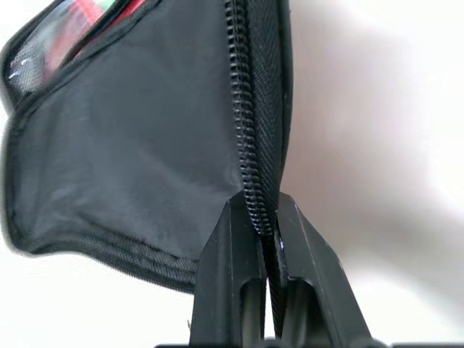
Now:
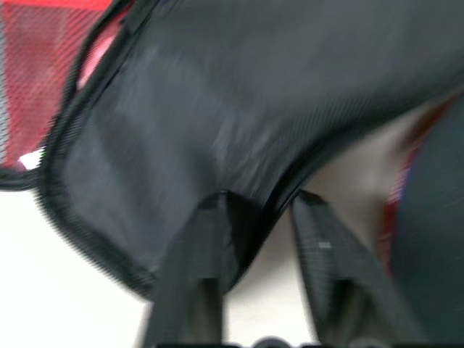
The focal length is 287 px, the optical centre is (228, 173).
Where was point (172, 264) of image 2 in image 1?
on the gripper
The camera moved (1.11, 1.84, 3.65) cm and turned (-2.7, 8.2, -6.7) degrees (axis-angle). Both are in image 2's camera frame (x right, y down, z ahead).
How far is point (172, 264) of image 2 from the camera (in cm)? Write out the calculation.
In image 1: it moves with the camera, so can't triangulate
Depth by eye: about 6.5 cm
